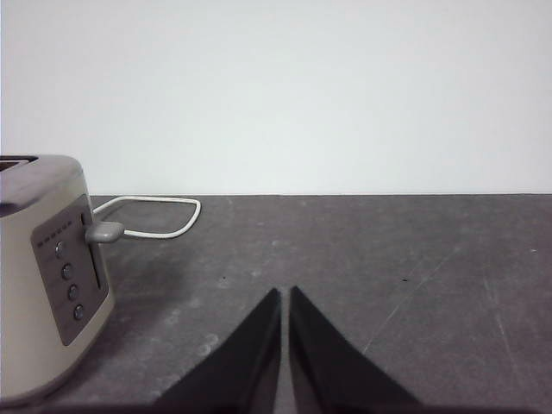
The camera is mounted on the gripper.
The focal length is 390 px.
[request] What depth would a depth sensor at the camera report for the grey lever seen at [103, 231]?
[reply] 35.1 cm.
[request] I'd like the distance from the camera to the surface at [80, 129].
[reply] 72.4 cm.
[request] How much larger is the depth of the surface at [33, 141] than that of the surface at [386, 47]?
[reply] 9.8 cm.
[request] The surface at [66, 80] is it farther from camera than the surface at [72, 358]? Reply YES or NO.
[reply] YES.
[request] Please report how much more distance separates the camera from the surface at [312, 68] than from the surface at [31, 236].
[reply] 37.1 cm.
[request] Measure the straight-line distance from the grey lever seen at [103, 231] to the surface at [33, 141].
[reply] 51.7 cm.
